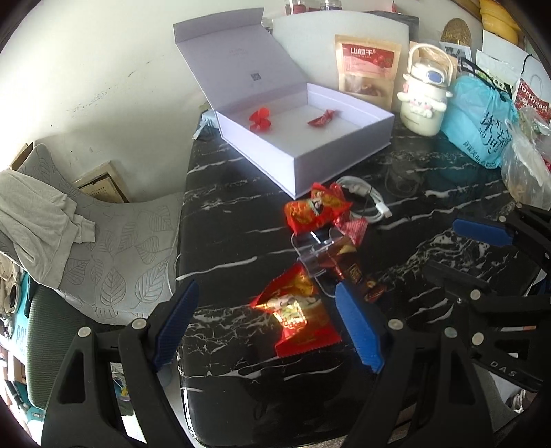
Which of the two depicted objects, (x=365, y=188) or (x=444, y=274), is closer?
(x=444, y=274)

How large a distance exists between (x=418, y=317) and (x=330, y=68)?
49.0 cm

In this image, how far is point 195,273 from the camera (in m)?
0.211

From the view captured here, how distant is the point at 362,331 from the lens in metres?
0.075

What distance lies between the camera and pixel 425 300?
0.155 m

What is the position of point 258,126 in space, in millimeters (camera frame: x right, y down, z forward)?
(-19, -173, 359)

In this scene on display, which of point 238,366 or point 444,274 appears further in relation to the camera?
point 238,366

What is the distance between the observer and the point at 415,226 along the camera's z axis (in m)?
0.208

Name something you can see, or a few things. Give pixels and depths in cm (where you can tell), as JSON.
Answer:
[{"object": "clear plastic bag", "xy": [527, 165]}, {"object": "red candy", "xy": [323, 118], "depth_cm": 35.4}, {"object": "blue bag", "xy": [482, 121]}, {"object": "cream character bottle", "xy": [425, 100], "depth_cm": 25.4}, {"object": "dried-fruit pouch", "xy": [367, 71], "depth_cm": 30.4}, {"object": "open white box", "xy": [348, 145], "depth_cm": 24.8}]

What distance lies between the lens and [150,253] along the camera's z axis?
580 mm

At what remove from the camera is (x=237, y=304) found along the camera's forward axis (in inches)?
7.29

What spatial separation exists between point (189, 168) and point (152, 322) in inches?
12.26

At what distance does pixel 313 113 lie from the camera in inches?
15.78

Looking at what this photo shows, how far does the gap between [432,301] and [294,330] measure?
145 mm

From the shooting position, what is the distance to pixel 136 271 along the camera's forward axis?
0.542 m

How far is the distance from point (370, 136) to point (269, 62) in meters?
0.281

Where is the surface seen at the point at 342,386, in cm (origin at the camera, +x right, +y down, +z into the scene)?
(6.0, 13.5, 12.6)

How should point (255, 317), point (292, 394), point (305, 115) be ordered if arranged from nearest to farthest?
1. point (292, 394)
2. point (255, 317)
3. point (305, 115)
